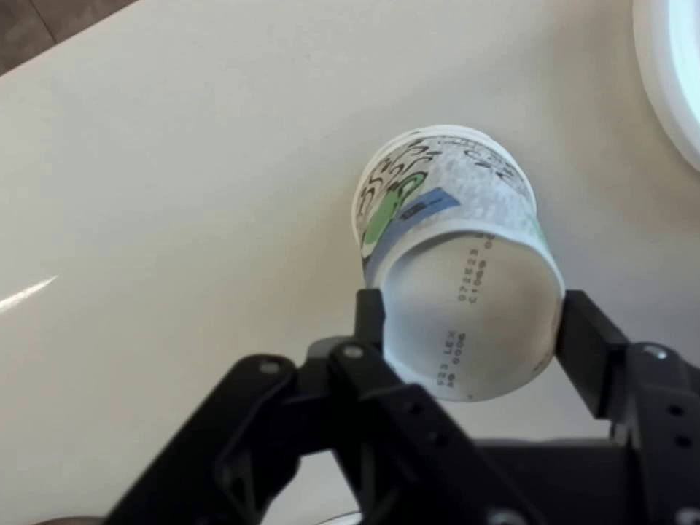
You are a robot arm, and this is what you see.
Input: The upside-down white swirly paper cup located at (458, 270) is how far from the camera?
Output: Estimated at 0.155 meters.
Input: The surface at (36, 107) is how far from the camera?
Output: Estimated at 0.286 meters.
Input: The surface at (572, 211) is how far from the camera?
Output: Estimated at 0.287 meters.
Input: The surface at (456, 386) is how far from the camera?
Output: Estimated at 0.167 meters.
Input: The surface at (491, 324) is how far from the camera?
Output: Estimated at 0.159 meters.
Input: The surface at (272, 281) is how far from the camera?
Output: Estimated at 0.314 meters.
